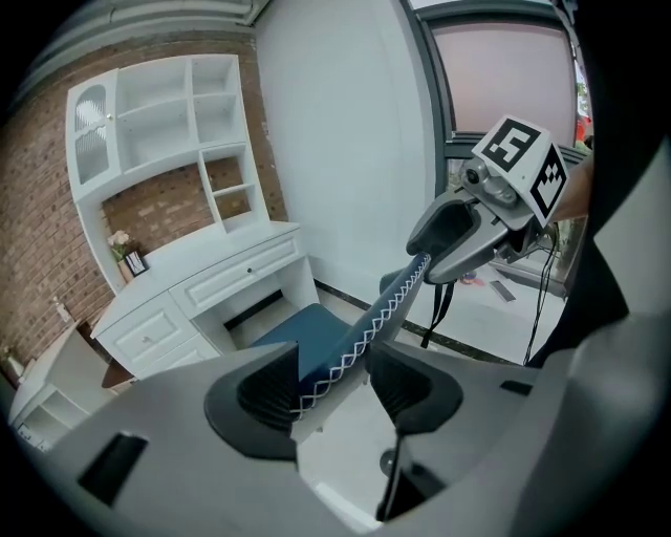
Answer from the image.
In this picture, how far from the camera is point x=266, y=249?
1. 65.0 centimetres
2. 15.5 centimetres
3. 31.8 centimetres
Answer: 1
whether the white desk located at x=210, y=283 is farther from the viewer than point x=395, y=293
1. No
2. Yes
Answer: 2
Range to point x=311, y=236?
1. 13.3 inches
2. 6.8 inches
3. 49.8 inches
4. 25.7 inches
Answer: 3
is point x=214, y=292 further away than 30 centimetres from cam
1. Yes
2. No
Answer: 1
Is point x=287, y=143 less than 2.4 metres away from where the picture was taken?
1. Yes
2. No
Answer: 1
